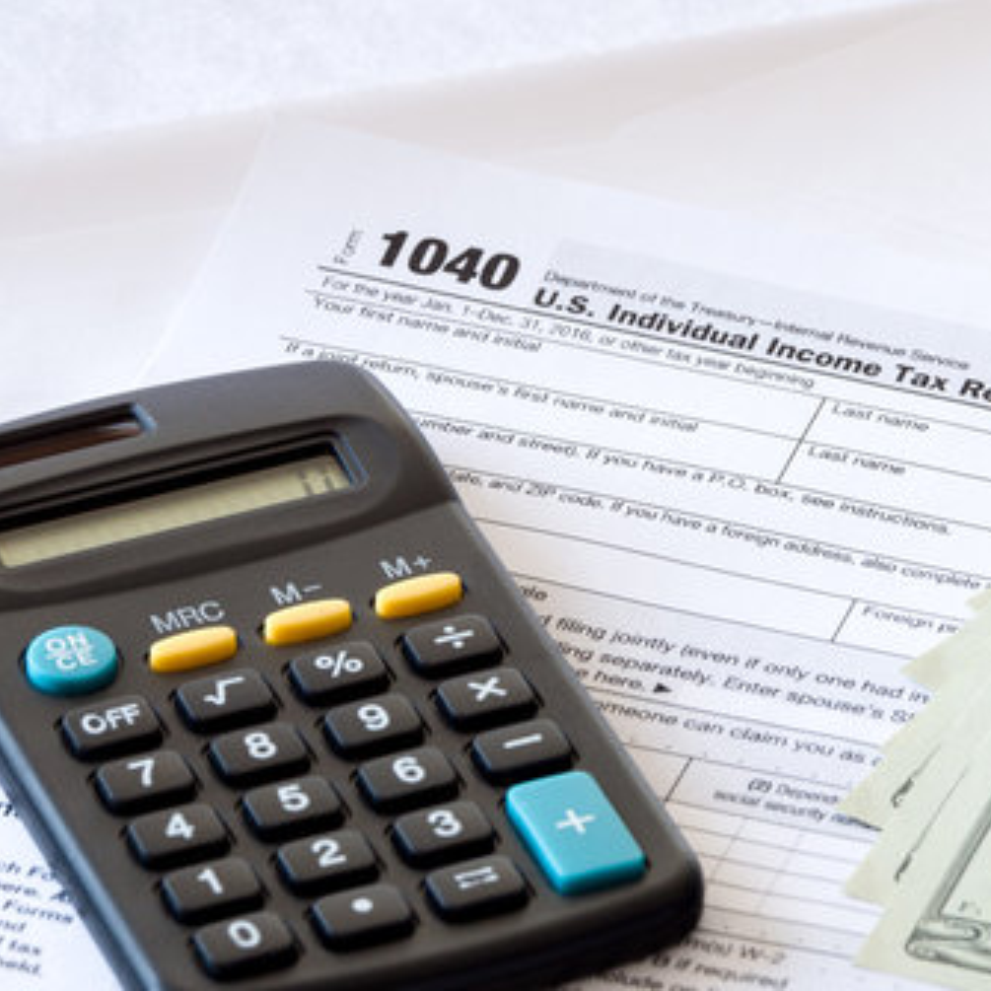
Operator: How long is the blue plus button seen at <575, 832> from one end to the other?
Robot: 0.018 m.
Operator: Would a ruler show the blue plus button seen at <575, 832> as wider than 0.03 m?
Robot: No.
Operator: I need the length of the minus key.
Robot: 0.012 m.
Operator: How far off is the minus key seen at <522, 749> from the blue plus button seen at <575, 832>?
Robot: 0.017 m.
